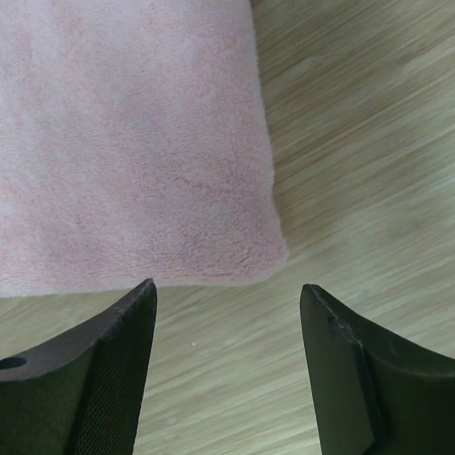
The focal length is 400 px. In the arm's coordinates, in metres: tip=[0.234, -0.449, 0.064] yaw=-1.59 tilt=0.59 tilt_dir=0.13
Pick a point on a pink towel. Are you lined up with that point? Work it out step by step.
Pink towel: pixel (95, 148)
Spot straight below the gripper: (240, 261)
Error right in the image ≈ -0.062 m
Error up in the image ≈ 0.050 m
Image right, in the arm's axes = (cos(yaw), sin(yaw)) = (cos(-1.59), sin(-1.59)) = (-0.019, -1.000)
Image up, in the arm's axes = (-sin(yaw), cos(yaw)) = (1.000, -0.019)
Move = error right × image right + error up × image up = -0.062 × (-0.019, -1.000) + 0.050 × (1.000, -0.019) = (0.051, 0.061) m
Goal = tip + move = (0.234, -0.449) + (0.051, 0.061) = (0.285, -0.388) m
Length of the move = √(0.051² + 0.061²) = 0.080 m
Lined up (within 0.02 m)? 0.080 ≥ 0.02, so no
